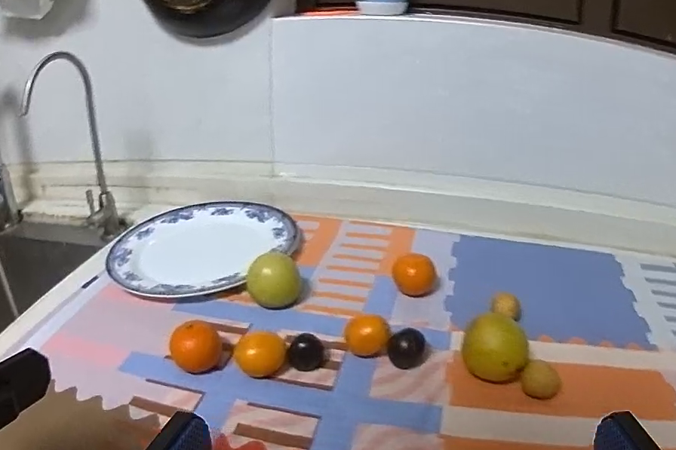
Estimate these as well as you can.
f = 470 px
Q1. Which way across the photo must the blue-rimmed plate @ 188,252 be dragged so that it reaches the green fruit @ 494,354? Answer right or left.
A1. right

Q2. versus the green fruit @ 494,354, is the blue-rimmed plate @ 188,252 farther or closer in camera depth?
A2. farther

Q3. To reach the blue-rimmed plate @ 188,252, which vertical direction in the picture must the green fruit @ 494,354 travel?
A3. up

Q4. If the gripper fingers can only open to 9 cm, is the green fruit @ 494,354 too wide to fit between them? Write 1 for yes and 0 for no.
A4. 0

